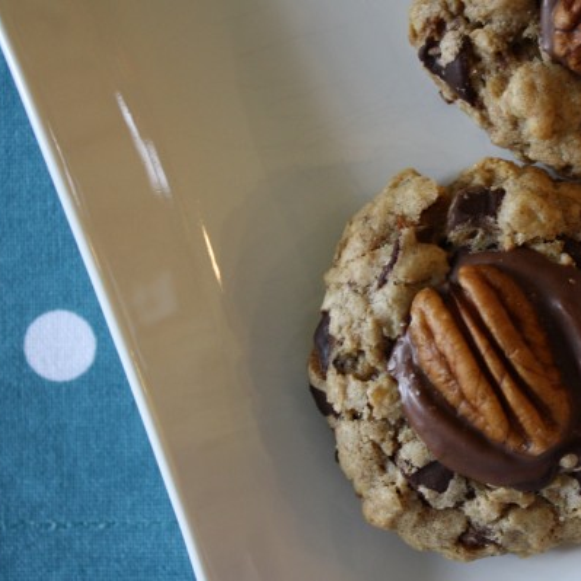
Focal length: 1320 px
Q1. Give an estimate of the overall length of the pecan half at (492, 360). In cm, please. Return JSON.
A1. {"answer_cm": 3}

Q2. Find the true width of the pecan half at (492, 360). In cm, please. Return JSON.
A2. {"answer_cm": 2}

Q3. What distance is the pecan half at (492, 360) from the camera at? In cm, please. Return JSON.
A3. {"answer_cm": 23}

